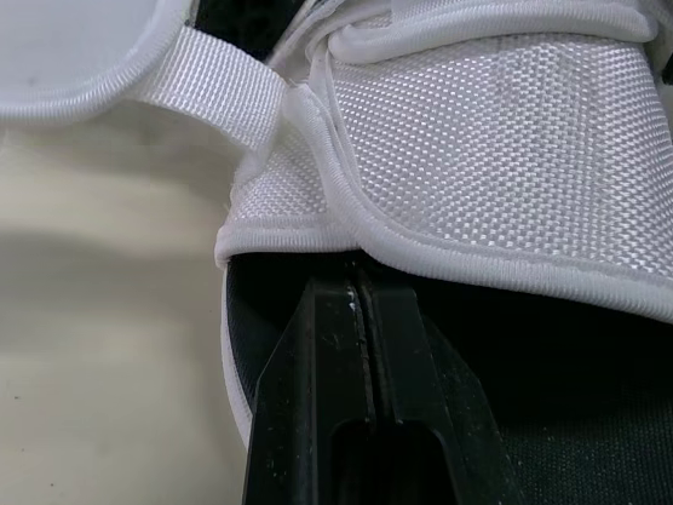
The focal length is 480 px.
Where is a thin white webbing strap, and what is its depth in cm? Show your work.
Position in the image: (206, 79)
Opposite edges: (161, 61), (278, 117)
Span in the image = √((278 - 161)² + (117 - 61)²) = 130 px
Real span ≈ 2.5 cm
Depth = focal length × real span / span in the image = 480 × 2.5 / 130 = 9.2 cm
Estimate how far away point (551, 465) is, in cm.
8.2
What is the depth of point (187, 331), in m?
0.112
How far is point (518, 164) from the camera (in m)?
0.080
